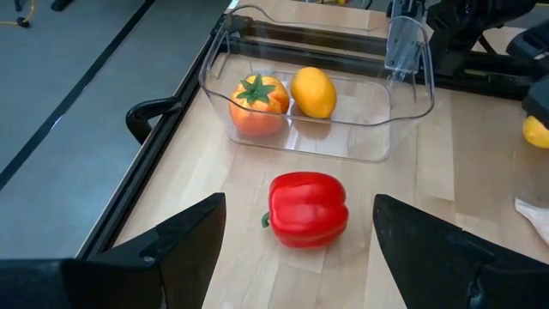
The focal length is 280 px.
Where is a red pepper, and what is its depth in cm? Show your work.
Position in the image: (308, 209)
Edge pixels: (268, 210), (347, 210)
Size in the image = 347 - 268 = 79 px
Real size ≈ 7.7 cm
Depth = focal length · real size / size in the image = 280 · 7.7 / 79 = 27.3 cm
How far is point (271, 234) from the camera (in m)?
0.32
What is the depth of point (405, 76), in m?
0.42
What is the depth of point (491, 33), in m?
0.47
